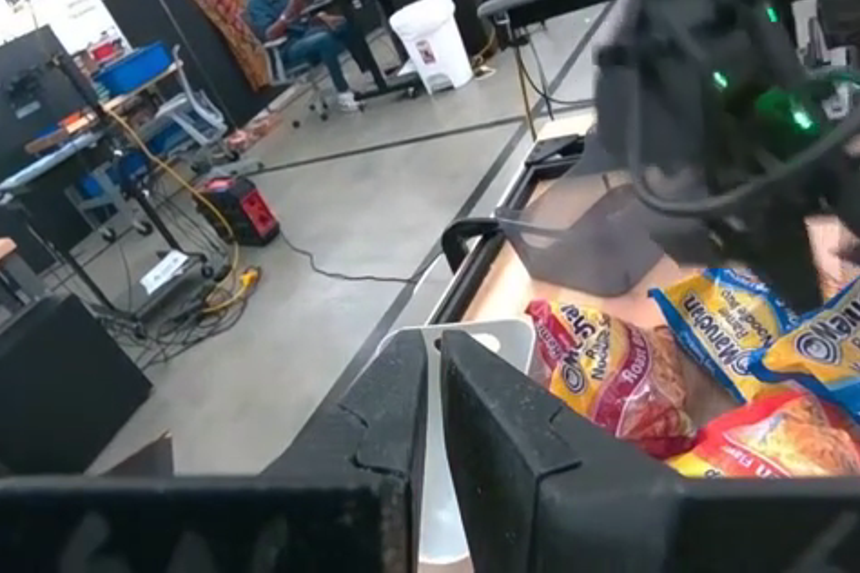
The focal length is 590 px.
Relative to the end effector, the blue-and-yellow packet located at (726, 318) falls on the right.
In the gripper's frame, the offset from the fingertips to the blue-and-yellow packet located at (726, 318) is 9.7 inches to the right, 5.4 inches down and 11.6 inches forward.
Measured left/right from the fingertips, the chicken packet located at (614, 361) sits 6.0 inches to the right.
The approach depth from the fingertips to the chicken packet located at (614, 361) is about 10.3 inches.
